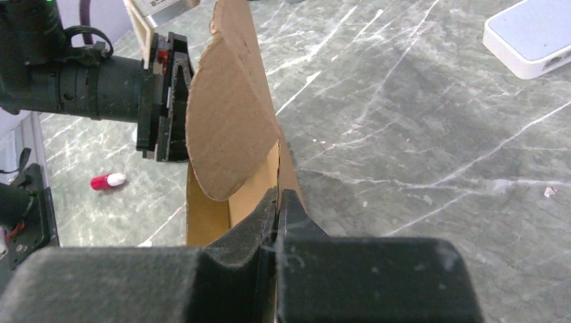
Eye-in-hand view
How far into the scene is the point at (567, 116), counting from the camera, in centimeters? The point at (567, 116) sits about 24 cm away.
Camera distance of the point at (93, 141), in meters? It's 0.54 m away.
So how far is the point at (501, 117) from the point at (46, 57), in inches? Looks like 14 in.
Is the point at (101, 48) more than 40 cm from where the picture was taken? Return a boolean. false
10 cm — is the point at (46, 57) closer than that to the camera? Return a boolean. false
